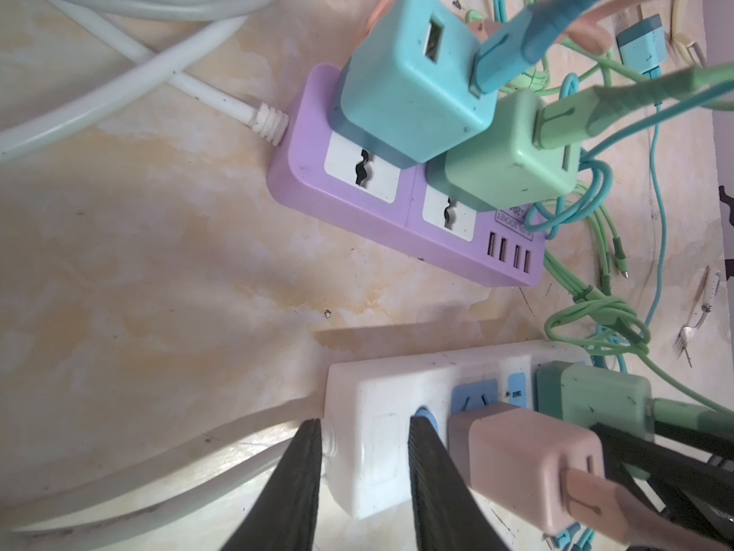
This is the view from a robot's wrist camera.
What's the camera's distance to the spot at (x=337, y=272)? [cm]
15.0 centimetres
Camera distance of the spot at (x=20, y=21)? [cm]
9.4 centimetres
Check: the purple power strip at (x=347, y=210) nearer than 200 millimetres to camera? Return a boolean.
true
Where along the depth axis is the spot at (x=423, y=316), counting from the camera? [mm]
177 millimetres
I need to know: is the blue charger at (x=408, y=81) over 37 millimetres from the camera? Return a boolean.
true
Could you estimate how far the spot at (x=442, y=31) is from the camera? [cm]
8.5 centimetres
